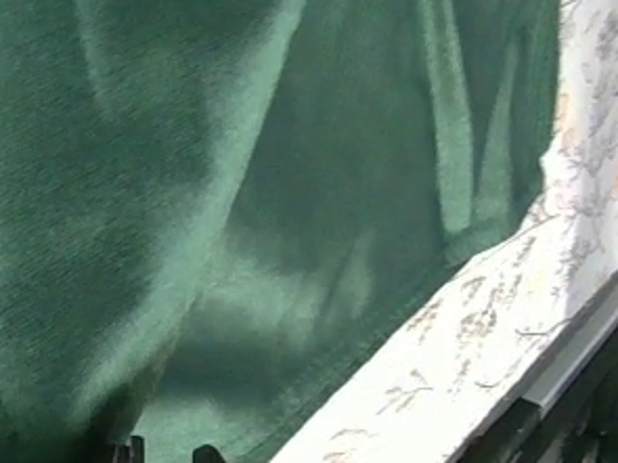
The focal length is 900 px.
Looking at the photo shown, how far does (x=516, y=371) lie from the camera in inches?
14.81

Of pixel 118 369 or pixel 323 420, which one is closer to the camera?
pixel 118 369

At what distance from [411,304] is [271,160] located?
0.085 meters

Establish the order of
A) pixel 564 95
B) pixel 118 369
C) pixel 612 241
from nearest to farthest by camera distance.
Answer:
pixel 118 369 < pixel 564 95 < pixel 612 241

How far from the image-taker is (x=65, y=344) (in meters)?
0.146

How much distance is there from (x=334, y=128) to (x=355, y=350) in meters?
0.063

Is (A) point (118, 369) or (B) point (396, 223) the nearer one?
(A) point (118, 369)

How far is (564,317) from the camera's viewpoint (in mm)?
408

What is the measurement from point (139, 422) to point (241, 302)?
1.40 inches

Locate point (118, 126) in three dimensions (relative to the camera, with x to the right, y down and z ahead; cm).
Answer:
(-3.2, -1.7, 14.8)

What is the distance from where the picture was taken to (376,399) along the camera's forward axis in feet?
0.895

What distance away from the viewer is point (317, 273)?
21.6 cm

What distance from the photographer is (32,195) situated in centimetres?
13.6

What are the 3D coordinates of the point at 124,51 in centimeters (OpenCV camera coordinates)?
(-3.0, -2.9, 14.6)

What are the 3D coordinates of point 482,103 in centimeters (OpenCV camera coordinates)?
(4.6, -3.4, 26.3)

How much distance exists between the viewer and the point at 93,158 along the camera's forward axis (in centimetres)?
14.5

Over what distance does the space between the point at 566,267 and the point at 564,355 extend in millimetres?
71

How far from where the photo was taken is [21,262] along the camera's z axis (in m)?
0.136

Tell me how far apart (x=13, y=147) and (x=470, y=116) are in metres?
0.154

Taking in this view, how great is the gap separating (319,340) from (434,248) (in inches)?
2.15

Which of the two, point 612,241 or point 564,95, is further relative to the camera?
point 612,241

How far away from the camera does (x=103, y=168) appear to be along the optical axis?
147mm

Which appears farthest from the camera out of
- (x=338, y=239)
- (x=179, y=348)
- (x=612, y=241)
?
(x=612, y=241)
